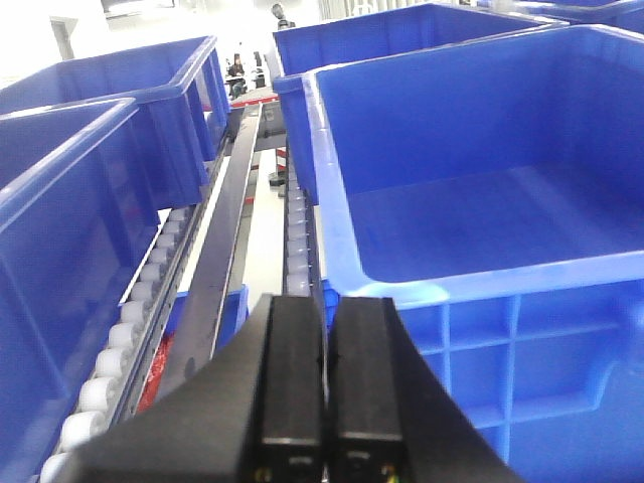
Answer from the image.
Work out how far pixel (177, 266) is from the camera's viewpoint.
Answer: 0.596 m
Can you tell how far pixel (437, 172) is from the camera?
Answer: 0.622 m
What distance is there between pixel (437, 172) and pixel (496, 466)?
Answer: 0.578 m
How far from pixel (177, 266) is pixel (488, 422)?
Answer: 0.443 m
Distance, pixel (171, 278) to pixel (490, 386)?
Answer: 0.428 m
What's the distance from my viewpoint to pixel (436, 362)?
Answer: 0.207 m
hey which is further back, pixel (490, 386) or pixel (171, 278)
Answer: pixel (171, 278)
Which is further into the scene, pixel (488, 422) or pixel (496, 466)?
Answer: pixel (488, 422)
